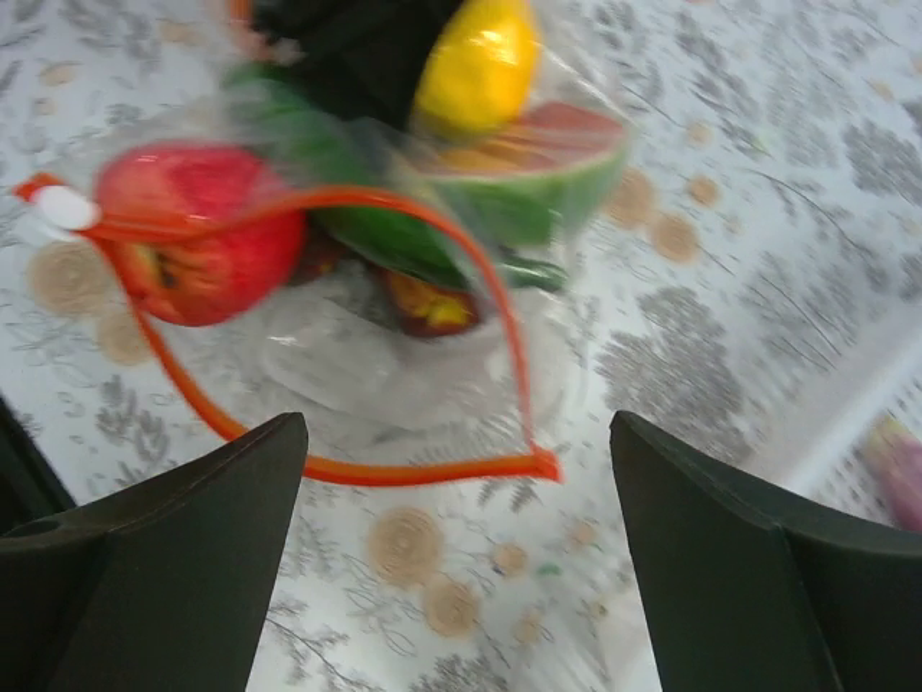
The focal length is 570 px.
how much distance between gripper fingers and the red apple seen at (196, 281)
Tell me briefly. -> From the fingertips, the distance to the red apple seen at (196, 281) comes to 10.5 cm.
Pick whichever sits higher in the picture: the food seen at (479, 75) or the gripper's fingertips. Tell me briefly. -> In the picture, the food seen at (479, 75) appears higher than the gripper's fingertips.
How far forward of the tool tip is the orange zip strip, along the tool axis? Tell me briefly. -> The approach-axis offset between the TCP and the orange zip strip is 6.4 cm.
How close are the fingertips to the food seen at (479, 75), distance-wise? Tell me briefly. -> The gap from the gripper tips to the food seen at (479, 75) is around 19.2 cm.
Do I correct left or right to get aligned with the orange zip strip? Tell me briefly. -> Relative to the end effector, the orange zip strip falls on the left.
